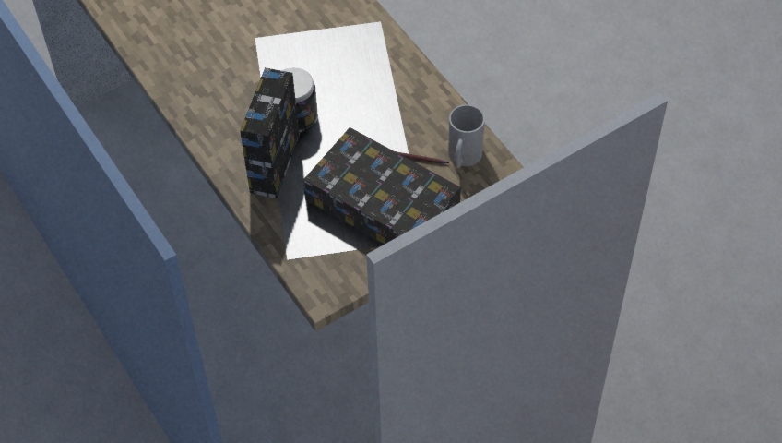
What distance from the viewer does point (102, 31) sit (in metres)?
3.095

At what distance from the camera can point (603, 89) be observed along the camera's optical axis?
3950mm

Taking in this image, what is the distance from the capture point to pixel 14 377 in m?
3.481

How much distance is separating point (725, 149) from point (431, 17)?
2.911 feet

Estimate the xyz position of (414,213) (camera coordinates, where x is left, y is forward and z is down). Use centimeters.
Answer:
(-4.4, 273.7, -1.5)

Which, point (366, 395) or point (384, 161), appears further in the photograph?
point (366, 395)

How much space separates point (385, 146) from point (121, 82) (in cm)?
136.8

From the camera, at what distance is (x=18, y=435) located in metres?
3.397

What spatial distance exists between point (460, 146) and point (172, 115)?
1.959 ft

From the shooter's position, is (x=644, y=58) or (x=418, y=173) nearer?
(x=418, y=173)

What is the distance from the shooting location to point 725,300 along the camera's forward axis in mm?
3575

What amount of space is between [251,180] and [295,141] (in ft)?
0.468

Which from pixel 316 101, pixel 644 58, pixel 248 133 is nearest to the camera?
pixel 248 133

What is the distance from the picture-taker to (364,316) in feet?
11.691

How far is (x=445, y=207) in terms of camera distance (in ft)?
9.025

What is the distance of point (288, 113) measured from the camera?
2.796 m

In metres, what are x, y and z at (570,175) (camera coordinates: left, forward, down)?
(-0.279, 2.298, -0.071)
